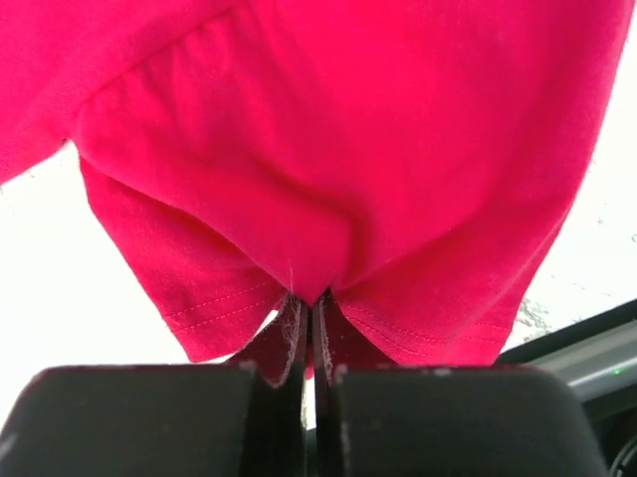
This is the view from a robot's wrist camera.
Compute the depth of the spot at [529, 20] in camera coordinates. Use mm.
110 mm
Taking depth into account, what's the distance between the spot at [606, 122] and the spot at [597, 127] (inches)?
0.6 in
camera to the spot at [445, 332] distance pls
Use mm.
146 mm
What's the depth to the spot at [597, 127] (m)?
0.120 m
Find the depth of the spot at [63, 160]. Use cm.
13.8 cm
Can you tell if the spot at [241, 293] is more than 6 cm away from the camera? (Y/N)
Y
